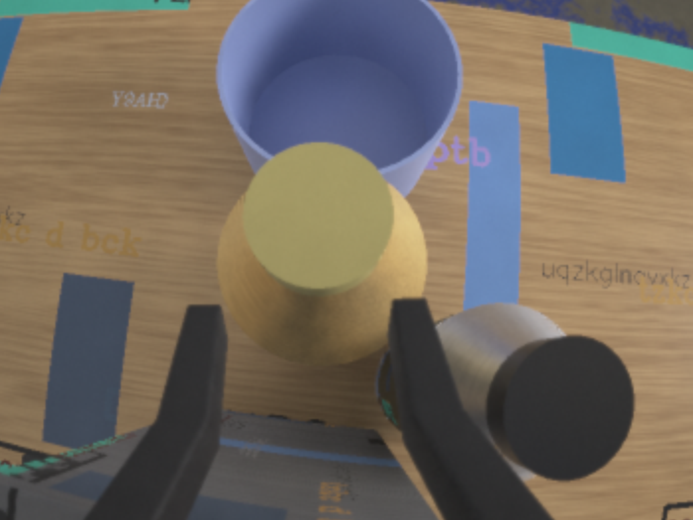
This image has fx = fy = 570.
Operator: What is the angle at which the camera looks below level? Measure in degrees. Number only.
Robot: 80
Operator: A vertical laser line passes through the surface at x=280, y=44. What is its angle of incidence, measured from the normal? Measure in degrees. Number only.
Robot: 88
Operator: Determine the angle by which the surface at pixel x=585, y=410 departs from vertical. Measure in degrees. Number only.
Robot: 90
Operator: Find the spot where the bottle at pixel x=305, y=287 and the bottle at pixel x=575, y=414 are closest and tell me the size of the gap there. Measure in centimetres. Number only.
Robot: 0.8
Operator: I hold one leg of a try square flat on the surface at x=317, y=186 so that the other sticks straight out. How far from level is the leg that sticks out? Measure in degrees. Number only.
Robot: 90
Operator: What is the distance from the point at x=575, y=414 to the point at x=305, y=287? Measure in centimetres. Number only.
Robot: 6.0
